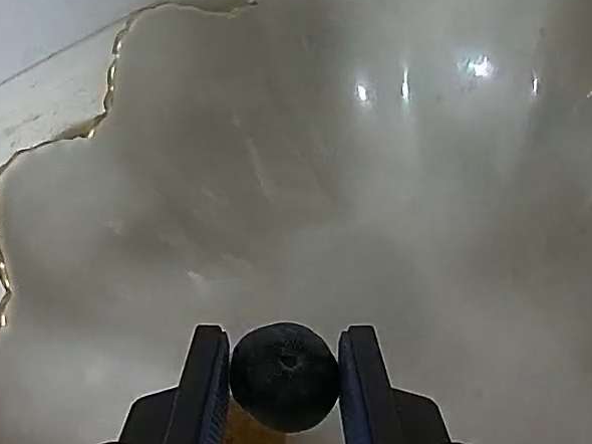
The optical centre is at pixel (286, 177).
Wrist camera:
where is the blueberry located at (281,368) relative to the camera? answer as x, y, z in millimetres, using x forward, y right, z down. [113, 0, 34]
